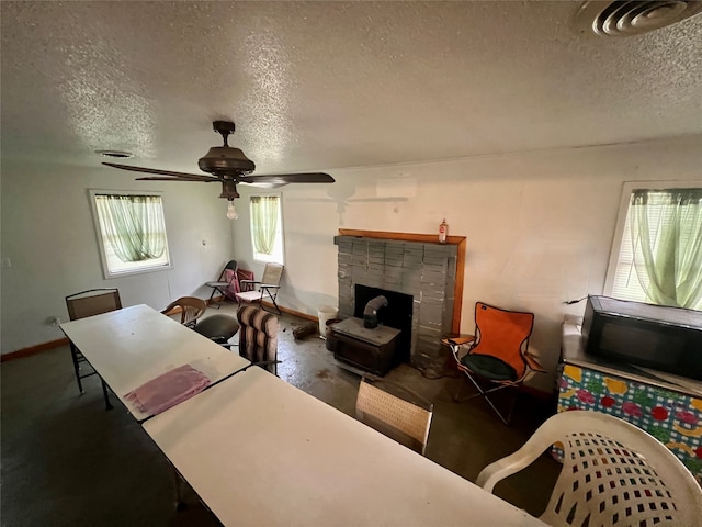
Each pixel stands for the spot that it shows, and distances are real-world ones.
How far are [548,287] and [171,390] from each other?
303 centimetres

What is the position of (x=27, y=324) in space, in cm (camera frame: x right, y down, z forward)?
(-407, 77, 350)

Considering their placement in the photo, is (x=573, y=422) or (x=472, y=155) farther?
(x=472, y=155)

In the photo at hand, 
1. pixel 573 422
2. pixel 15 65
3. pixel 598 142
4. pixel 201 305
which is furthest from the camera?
pixel 201 305

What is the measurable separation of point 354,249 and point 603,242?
2.42 m

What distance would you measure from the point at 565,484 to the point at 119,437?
3.06 metres

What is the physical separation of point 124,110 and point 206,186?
3915 mm

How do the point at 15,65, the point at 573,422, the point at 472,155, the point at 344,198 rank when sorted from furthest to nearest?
the point at 344,198 → the point at 472,155 → the point at 573,422 → the point at 15,65

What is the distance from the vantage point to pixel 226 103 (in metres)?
1.31

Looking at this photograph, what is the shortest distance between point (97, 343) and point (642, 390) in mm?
3900

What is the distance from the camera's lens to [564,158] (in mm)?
2346

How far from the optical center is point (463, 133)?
71.9 inches

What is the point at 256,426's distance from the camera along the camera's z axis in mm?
1359

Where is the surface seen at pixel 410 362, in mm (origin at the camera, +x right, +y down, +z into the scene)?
(707, 1173, 3285)

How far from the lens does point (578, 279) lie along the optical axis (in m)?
2.40

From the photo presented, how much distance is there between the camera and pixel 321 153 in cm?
254

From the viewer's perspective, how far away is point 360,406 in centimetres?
158

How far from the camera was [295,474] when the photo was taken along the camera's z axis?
1.12 metres

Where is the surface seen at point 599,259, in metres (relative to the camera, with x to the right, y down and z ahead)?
(2.06, -0.03, 2.30)

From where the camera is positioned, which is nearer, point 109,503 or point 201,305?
point 109,503

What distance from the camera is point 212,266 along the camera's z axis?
17.6ft

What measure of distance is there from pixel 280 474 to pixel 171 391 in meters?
0.87
